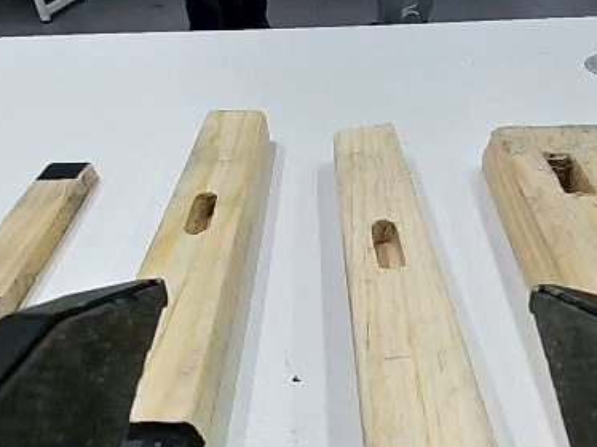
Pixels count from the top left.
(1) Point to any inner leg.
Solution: [398, 312]
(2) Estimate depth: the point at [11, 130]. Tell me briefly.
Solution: 0.358 metres or so.
